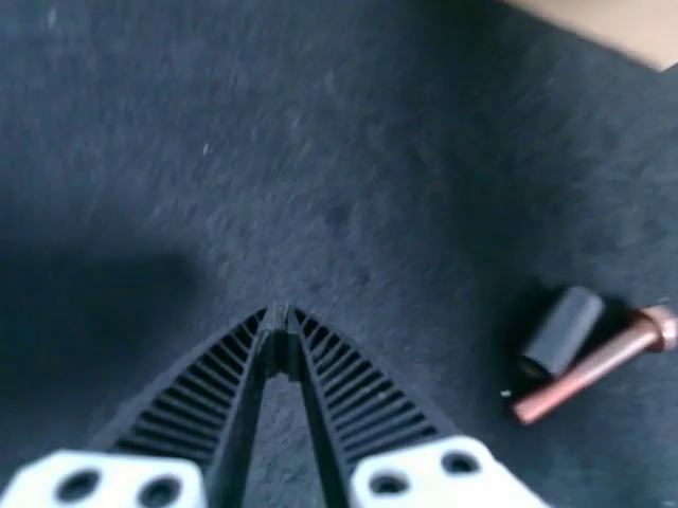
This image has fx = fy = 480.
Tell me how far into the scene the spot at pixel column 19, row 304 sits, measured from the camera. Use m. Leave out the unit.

0.137

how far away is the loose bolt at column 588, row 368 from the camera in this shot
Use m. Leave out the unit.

0.171

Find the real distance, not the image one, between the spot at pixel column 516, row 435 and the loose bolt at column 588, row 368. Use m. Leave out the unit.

0.036

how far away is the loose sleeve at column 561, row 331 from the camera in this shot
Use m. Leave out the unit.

0.166

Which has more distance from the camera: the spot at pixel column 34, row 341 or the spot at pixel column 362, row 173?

spot at pixel column 362, row 173

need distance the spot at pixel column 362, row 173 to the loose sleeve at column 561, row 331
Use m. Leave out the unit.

0.088

